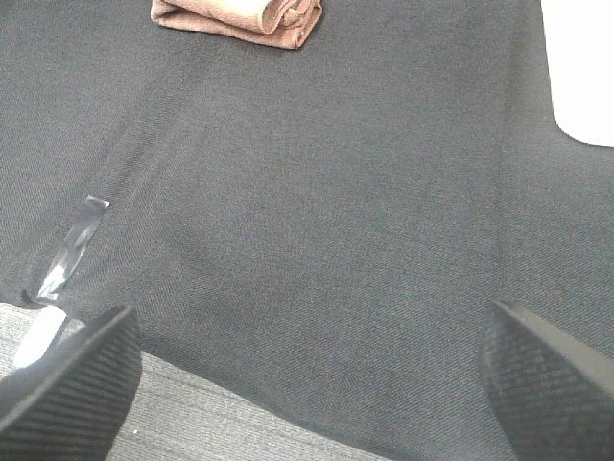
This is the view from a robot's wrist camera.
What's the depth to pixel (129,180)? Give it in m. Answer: 0.414 meters.
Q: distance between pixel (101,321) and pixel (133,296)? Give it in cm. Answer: 27.0 centimeters.
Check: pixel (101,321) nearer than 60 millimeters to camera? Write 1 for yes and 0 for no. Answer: 0
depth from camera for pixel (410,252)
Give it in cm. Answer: 36.3 centimeters.
